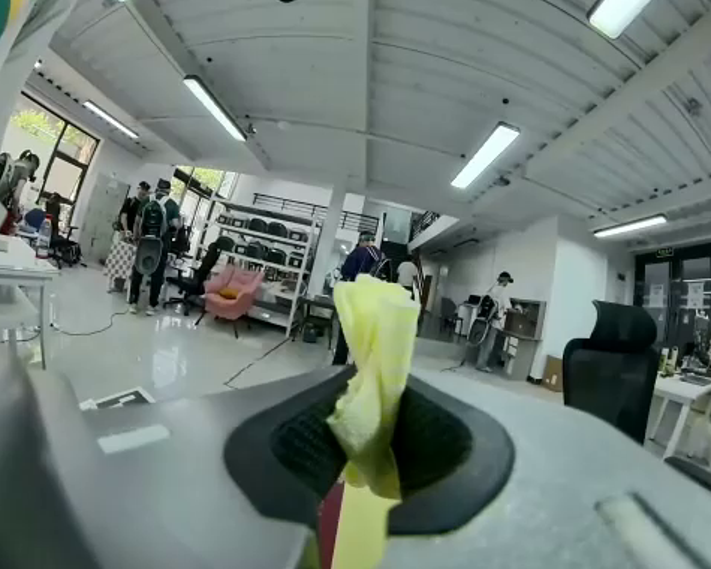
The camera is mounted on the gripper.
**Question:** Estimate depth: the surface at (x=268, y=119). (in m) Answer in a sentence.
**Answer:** I'd estimate 2.38 metres.

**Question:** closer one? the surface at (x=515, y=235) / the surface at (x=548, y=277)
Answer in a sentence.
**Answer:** The nearer one is the surface at (x=548, y=277).

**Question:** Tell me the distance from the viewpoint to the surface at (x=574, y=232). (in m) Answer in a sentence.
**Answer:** The camera is 2.65 metres from the surface at (x=574, y=232).

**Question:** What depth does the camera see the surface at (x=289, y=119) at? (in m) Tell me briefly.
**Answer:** 2.36 metres.

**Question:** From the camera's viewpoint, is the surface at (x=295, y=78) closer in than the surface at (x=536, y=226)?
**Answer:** Yes

